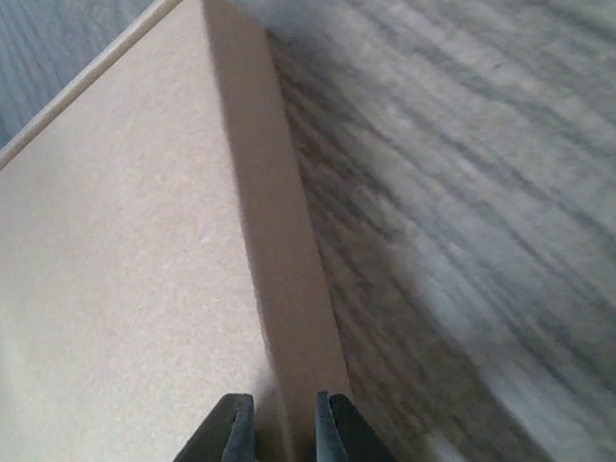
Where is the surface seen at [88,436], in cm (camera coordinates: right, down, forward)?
(-5.4, 5.0, 11.4)

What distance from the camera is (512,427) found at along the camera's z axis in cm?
9.7

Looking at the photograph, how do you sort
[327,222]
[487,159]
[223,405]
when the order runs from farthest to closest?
1. [327,222]
2. [487,159]
3. [223,405]

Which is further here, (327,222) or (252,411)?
(327,222)

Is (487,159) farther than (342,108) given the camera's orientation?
No

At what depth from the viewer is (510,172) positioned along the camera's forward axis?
101mm

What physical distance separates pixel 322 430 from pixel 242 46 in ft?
0.286

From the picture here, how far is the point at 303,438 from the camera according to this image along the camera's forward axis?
86mm

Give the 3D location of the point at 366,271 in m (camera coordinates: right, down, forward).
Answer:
(0.014, 0.010, 0.119)

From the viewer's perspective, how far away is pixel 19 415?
133mm

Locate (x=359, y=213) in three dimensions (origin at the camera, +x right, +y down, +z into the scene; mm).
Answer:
(13, -4, 121)

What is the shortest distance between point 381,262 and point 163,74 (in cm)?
6.6

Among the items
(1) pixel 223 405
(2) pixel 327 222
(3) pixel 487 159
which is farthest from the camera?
(2) pixel 327 222

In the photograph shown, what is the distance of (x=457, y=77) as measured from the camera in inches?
4.31

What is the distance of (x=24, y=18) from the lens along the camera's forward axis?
0.251m

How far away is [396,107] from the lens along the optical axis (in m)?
0.118

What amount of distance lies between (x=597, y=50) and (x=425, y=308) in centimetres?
6.0

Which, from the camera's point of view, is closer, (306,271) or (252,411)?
(252,411)

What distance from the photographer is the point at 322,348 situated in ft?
0.364

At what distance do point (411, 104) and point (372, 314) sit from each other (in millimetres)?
50

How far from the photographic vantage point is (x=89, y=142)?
0.123 meters

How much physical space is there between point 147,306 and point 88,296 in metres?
0.023
